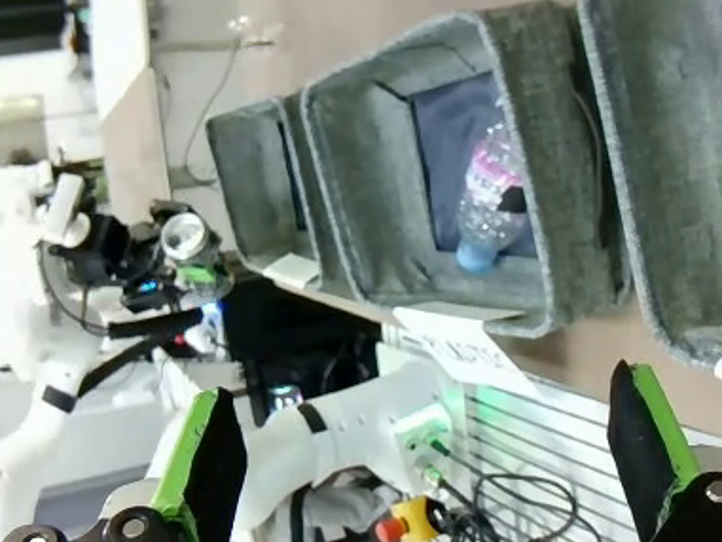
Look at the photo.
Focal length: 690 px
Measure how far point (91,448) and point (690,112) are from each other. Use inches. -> It comes to 207.9 inches.
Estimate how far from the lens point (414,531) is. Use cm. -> It's roughly 106.1 centimeters from the lens.
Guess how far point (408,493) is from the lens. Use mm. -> Roughly 1107 millimeters from the viewpoint.
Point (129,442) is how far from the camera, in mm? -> Maybe 5029 millimeters.
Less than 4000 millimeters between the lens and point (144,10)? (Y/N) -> Y.
